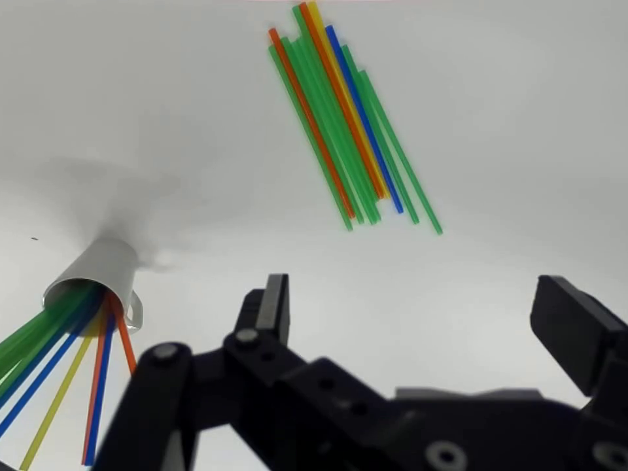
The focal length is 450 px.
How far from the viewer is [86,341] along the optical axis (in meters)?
0.513

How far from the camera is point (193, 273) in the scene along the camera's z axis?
61.6 cm

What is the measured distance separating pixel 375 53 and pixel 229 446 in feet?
2.253

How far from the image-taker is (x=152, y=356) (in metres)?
0.106

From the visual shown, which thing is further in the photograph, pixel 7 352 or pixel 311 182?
pixel 311 182

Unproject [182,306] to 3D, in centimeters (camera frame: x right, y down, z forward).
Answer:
(-18.8, 10.1, 64.2)

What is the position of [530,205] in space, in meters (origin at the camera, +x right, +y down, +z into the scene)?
(0.298, -0.041, 0.610)

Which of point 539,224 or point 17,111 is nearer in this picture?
point 17,111

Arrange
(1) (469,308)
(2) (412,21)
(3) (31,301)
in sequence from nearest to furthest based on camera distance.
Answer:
(2) (412,21)
(3) (31,301)
(1) (469,308)

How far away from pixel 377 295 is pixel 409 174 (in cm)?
19.2

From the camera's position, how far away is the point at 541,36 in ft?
1.658

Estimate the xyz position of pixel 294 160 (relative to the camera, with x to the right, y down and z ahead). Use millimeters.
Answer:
(-24, -92, 550)

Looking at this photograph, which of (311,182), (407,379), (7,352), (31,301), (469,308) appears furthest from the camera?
(407,379)

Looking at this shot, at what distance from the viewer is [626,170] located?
0.597 metres

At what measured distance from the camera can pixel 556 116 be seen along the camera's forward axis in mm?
552

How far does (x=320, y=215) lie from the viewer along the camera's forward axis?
59.0 cm

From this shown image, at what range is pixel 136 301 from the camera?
58.3 cm

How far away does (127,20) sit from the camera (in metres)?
0.462

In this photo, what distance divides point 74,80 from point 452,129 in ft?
1.425

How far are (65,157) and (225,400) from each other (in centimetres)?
50.7

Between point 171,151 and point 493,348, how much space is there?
58.4 cm

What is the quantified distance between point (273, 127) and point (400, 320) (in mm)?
355

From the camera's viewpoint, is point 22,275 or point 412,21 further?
point 22,275
